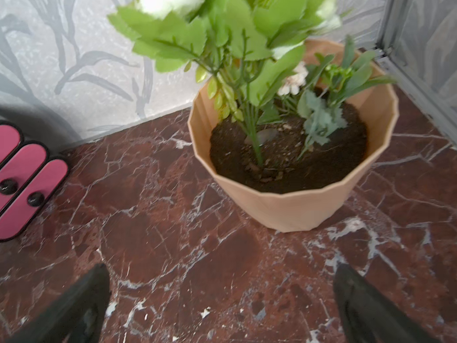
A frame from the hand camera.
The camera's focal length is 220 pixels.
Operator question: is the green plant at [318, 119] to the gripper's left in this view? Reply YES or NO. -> NO
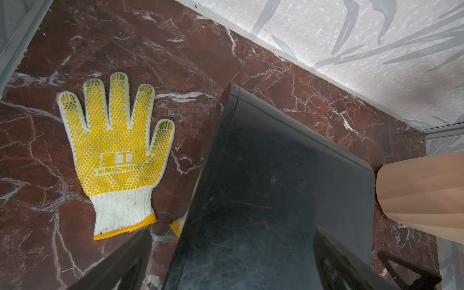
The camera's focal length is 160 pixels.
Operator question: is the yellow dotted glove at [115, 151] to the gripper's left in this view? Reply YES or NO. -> YES
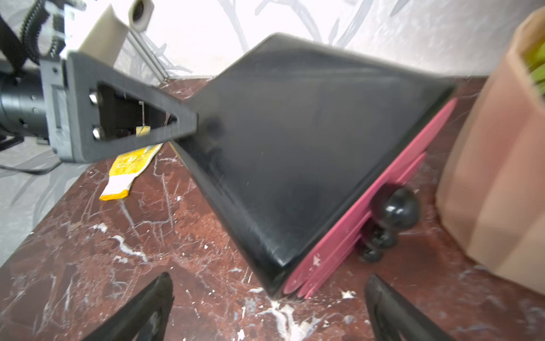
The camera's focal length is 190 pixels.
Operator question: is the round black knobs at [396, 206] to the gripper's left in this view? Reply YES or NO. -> NO
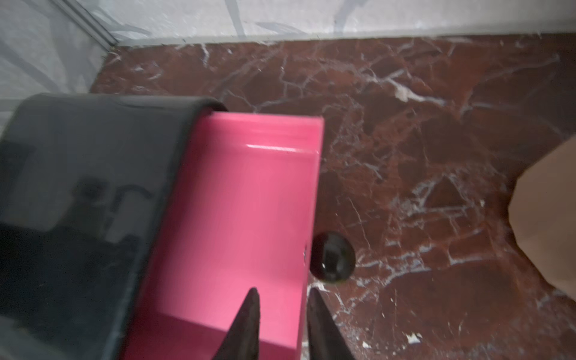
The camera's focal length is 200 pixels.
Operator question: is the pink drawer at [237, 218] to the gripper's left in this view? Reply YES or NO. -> YES
